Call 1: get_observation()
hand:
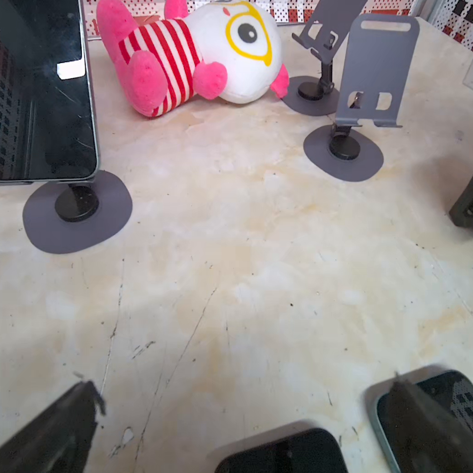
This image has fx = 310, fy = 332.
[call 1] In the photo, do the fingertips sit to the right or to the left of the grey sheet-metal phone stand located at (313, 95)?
left
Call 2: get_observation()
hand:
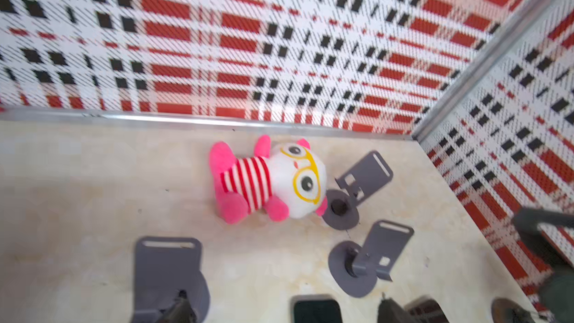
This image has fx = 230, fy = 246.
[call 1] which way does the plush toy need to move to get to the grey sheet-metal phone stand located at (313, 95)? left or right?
right
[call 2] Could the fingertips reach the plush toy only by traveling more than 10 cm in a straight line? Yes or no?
Yes
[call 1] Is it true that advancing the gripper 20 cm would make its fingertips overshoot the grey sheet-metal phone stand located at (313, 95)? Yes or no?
No
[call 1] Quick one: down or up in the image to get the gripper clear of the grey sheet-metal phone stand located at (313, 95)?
down
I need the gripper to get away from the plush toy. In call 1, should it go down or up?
down
